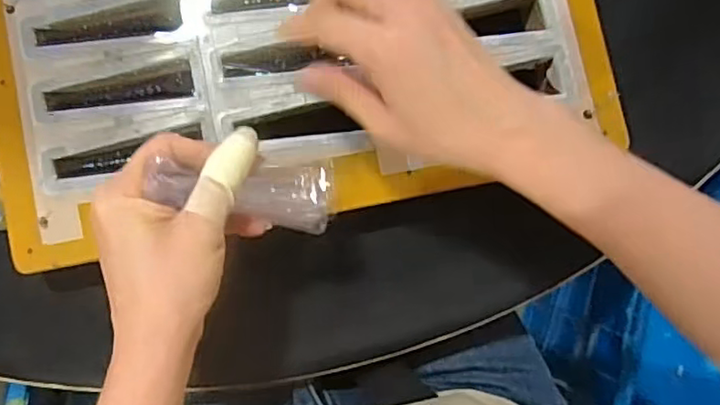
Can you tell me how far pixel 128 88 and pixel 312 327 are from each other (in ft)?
0.651

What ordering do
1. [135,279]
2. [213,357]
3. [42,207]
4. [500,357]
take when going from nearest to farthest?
[135,279]
[42,207]
[213,357]
[500,357]

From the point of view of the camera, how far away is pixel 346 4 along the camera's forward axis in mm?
314

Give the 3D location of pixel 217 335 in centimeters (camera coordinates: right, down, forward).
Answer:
(-9.5, 8.8, 41.6)

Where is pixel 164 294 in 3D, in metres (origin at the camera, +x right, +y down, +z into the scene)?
(-0.088, 0.041, 0.276)

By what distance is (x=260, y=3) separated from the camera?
387mm

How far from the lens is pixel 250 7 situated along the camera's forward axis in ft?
1.264

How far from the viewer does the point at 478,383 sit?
49.5cm

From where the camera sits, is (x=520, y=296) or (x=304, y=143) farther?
(x=520, y=296)

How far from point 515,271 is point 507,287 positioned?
0.041ft

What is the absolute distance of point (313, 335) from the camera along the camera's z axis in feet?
1.395

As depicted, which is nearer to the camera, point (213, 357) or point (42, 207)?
point (42, 207)

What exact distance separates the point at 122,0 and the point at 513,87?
0.800 ft

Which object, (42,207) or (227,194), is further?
(42,207)

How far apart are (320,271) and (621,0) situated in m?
0.282

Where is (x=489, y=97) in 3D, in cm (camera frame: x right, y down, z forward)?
(6.0, -5.0, 30.2)

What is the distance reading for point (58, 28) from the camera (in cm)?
37.5

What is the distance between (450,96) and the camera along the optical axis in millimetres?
299

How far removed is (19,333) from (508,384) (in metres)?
0.362

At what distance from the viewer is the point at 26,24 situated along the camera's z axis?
371 mm

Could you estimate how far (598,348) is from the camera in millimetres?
738

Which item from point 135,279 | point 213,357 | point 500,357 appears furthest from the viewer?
point 500,357

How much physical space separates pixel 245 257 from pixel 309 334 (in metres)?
0.066
